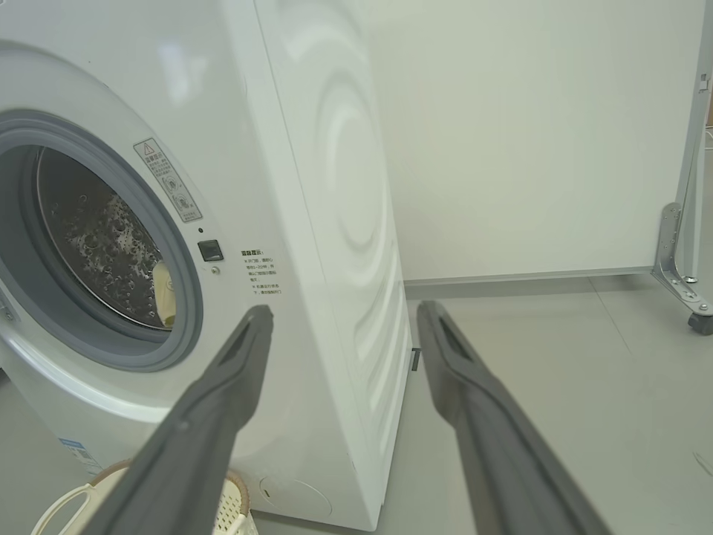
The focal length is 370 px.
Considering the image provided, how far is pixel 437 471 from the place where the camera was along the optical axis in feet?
1.971

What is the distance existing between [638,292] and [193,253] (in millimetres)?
1037

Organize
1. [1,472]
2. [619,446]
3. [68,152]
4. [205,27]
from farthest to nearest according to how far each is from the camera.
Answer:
1. [1,472]
2. [619,446]
3. [68,152]
4. [205,27]

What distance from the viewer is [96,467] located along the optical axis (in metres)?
0.645

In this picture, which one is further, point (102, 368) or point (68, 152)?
point (102, 368)

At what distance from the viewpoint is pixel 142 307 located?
22.21 inches

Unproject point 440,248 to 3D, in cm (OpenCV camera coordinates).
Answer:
(22.3, -5.1, 98.3)

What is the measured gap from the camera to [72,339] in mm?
486

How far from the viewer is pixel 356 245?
0.468m

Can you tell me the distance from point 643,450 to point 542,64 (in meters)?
0.730

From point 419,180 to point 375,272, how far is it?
1.472 ft

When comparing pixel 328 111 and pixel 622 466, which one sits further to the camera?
pixel 622 466

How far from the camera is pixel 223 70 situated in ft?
0.830

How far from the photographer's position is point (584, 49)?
28.64 inches

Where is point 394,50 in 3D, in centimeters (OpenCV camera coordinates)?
(8.2, -47.5, 79.5)

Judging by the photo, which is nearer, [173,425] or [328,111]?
[173,425]

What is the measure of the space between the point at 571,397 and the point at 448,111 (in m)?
0.639

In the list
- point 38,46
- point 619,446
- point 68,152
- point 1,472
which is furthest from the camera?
point 1,472

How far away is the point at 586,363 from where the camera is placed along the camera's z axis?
2.472 feet

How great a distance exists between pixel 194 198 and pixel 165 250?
0.230 feet

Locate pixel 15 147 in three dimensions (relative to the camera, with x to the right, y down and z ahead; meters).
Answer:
(-0.361, -0.127, 0.365)

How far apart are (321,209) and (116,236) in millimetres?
428

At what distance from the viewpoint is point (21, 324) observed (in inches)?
19.68
